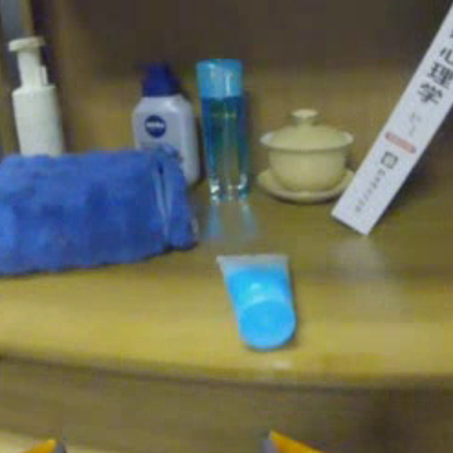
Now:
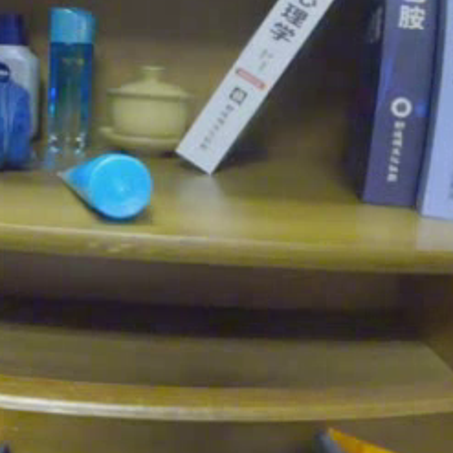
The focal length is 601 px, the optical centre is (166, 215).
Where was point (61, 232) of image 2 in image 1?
[216, 362]
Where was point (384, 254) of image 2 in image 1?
out of view
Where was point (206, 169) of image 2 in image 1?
[362, 231]
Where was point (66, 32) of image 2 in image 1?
[215, 86]
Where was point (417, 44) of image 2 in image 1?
out of view
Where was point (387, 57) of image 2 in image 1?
out of view
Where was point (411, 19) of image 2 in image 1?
out of view
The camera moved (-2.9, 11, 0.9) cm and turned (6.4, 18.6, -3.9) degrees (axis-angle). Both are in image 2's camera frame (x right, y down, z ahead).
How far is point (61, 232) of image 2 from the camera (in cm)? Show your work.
Same point in image 1: (216, 362)
Lens distortion: too large to triangulate
Depth by eye ≈ 27.5 cm
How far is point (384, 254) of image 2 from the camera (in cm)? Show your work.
Same point in image 1: out of view, so can't triangulate
Depth by eye ≈ 28.1 cm
